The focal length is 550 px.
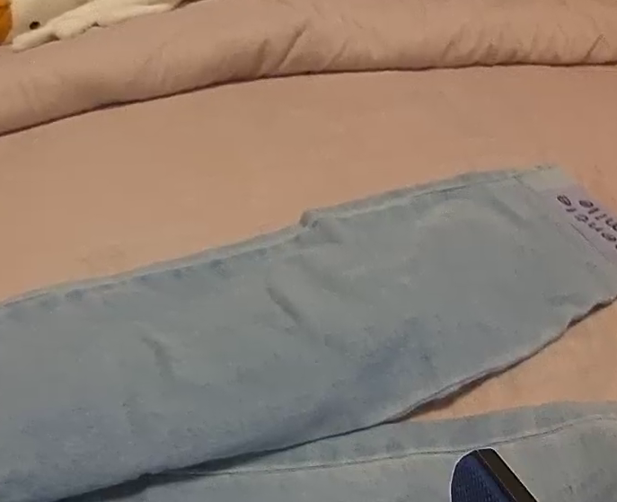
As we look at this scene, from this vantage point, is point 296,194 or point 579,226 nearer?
point 579,226

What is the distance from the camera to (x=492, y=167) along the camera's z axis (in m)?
0.438

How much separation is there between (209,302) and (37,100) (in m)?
0.399

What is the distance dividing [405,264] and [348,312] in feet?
0.210

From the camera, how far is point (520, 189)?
404 mm

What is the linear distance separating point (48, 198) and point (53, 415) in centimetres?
26.2

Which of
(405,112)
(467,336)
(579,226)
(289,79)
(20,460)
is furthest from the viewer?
(289,79)

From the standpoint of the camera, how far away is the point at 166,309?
304 millimetres

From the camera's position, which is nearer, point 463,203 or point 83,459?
point 83,459

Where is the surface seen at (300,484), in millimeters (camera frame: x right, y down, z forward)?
(-1, 98, 219)

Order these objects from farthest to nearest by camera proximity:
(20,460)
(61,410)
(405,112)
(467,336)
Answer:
(405,112), (467,336), (61,410), (20,460)

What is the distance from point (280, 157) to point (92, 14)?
1.273ft

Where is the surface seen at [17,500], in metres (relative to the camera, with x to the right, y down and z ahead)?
(-0.121, 0.106, 0.194)

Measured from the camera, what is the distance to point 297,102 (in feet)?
1.815

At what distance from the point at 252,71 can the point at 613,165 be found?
38.9cm

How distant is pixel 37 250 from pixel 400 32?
1.527 ft

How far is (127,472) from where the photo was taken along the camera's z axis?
0.679 ft

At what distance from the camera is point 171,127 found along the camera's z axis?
526mm

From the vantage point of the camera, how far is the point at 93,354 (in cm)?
27.3

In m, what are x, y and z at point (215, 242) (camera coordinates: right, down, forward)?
(-0.062, -0.006, 0.370)

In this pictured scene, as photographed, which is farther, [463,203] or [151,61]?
[151,61]

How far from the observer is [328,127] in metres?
0.503

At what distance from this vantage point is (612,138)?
1.578ft
